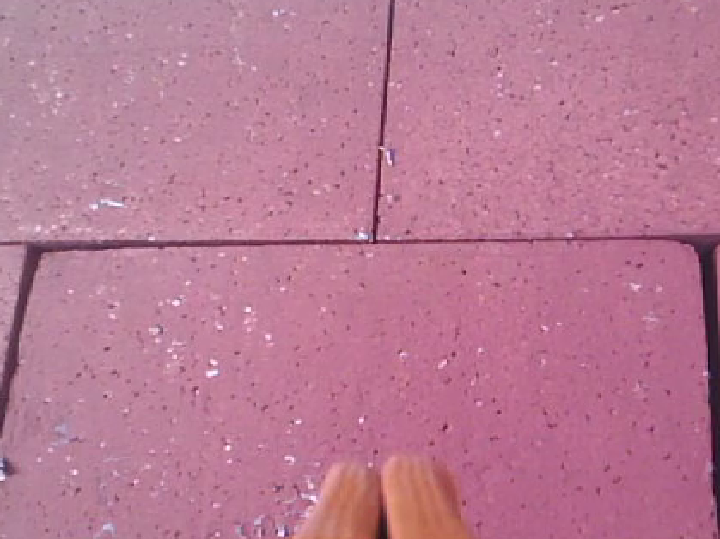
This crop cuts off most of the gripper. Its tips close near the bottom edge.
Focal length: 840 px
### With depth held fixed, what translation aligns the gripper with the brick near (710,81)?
Right 11.1 cm, then up 4.1 cm.

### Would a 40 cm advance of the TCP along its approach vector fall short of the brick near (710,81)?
No.

